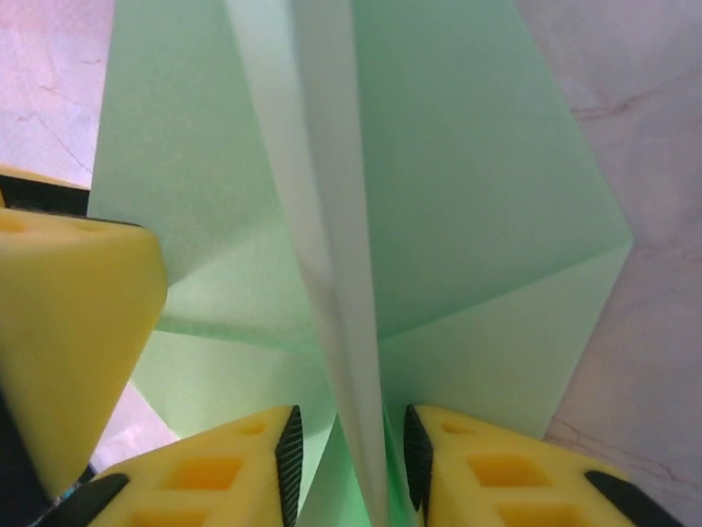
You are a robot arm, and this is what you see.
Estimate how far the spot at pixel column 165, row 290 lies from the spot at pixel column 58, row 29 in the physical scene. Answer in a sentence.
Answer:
It comes to 136 millimetres.
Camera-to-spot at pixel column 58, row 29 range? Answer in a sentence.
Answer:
The camera is 156 millimetres from the spot at pixel column 58, row 29.
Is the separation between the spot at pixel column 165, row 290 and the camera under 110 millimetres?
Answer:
Yes
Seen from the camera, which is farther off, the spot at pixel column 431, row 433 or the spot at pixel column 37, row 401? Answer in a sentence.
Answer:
The spot at pixel column 431, row 433 is more distant.
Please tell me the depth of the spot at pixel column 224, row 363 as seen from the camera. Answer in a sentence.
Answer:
Its depth is about 96 millimetres.
